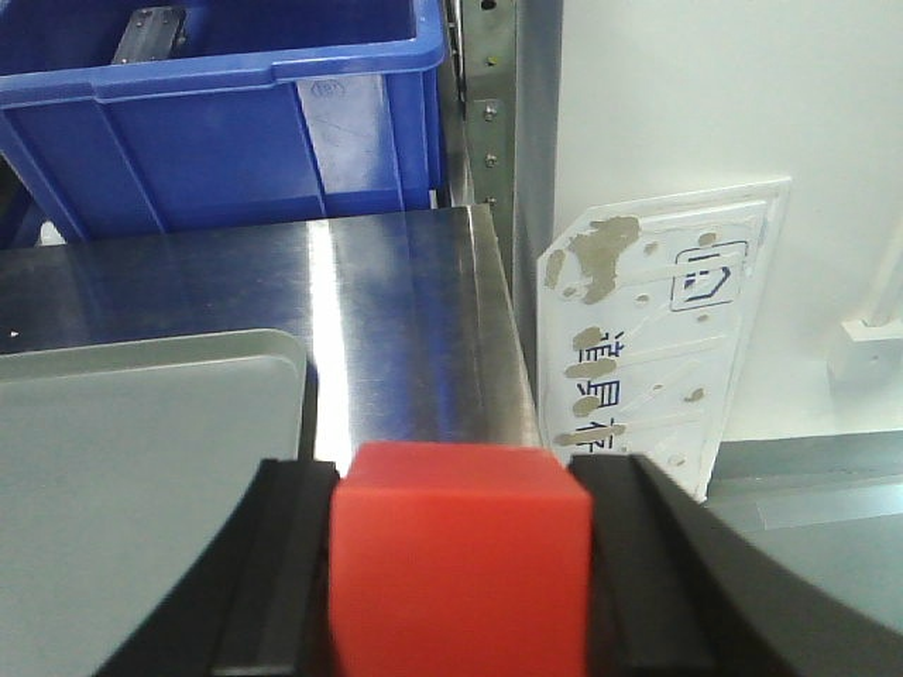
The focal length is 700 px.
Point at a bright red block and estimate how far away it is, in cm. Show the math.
Location: (457, 564)
Edge pixels: (330, 559), (591, 559)
Apparent size = 591 − 330 = 261 px
True size ≈ 3.2 cm
Distance from the camera = focal length × true size / apparent size = 700 × 3.2 / 261 = 8.6 cm
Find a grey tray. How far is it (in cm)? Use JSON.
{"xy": [141, 464], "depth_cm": 39.0}
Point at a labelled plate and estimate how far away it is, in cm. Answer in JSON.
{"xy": [656, 325], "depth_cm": 96.5}
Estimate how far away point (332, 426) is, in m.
0.398
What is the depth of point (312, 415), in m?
0.405
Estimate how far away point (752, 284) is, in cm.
95.4
